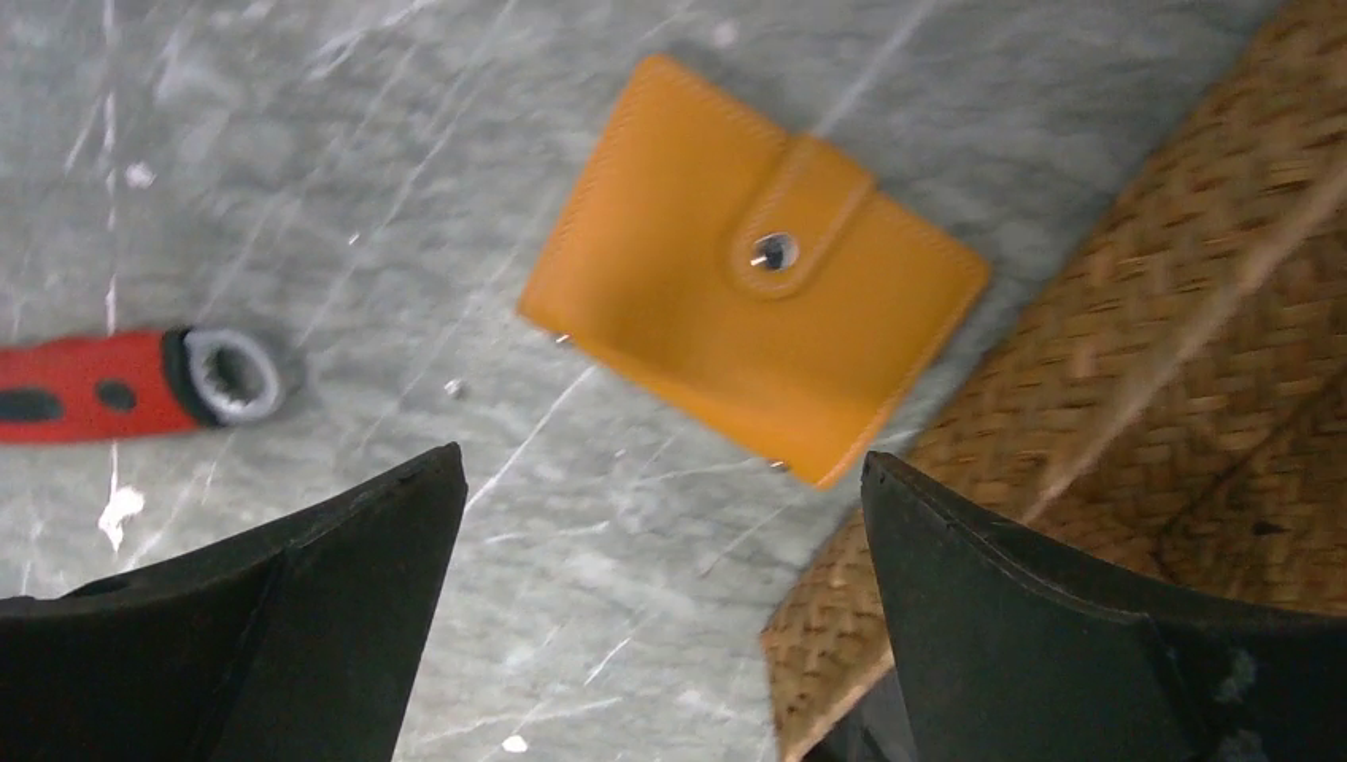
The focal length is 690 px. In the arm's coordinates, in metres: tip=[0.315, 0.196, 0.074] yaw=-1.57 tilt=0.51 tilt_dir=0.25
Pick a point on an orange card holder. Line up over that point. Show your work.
Orange card holder: pixel (741, 277)
Spot straight below the gripper: (690, 383)
Offset right in the picture ≈ 0.014 m
Offset up in the picture ≈ 0.032 m
Picture right, in the arm's axes = (cos(yaw), sin(yaw)) = (cos(-1.57), sin(-1.57)) = (0.001, -1.000)
Picture up, in the arm's axes = (-sin(yaw), cos(yaw)) = (1.000, 0.001)
Move = offset right × picture right + offset up × picture up = 0.014 × (0.001, -1.000) + 0.032 × (1.000, 0.001) = (0.032, -0.014) m
New position = tip + move = (0.315, 0.196) + (0.032, -0.014) = (0.347, 0.182) m
Distance to move = √(0.032² + (-0.014)²) = 0.035 m
Already lined up (within 0.02 m)? 0.035 ≥ 0.02, so no
